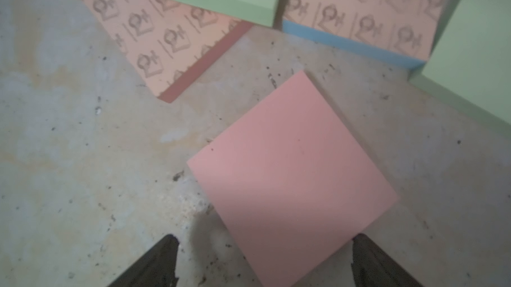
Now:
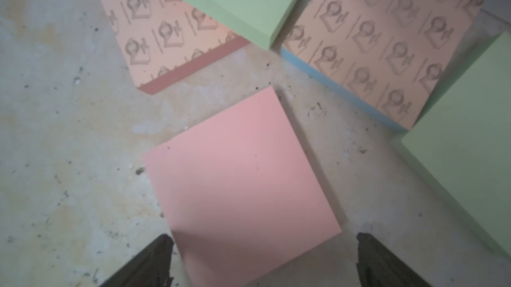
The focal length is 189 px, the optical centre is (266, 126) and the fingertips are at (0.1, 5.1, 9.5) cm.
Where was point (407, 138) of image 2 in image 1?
[428, 69]
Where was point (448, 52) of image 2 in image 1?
out of view
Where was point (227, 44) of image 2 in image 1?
[231, 32]
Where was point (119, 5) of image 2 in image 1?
[122, 27]
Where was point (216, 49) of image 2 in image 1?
[222, 40]
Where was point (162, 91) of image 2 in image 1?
[179, 96]
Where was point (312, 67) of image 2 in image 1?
[317, 30]
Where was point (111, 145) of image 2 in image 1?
[144, 160]
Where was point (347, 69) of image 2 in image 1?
[351, 22]
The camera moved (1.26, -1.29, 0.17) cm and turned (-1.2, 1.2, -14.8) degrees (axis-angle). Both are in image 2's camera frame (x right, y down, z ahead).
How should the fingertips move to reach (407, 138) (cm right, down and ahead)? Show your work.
In image 1: (428, 69)
Lens distortion: small, but non-square pixels can throw off triangulation
Estimated depth ≈ 9.4 cm
Right of the camera = (x - centre x) * depth / focal length = (407 - 266) * 9.4 / 189 = 7.0 cm
Down from the camera = (y - centre y) * depth / focal length = (138 - 126) * 9.4 / 189 = 0.6 cm
Offset = (right, down, depth) - fingertips = (7.0, 0.6, 9.4) - (0.1, 5.1, 9.5) = (6.9, -4.5, -0.1) cm
Would closing now pinch that exact spot? no
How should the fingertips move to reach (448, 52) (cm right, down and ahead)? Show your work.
In image 1: out of view, so can't triangulate
Estimated depth ≈ 9.7 cm
Right of the camera ≈ 9.4 cm
Down from the camera ≈ -3.6 cm
Offset = (right, down, depth) - fingertips = (9.4, -3.6, 9.7) - (0.1, 5.1, 9.5) = (9.3, -8.7, 0.2) cm
Would closing now pinch that exact spot? no
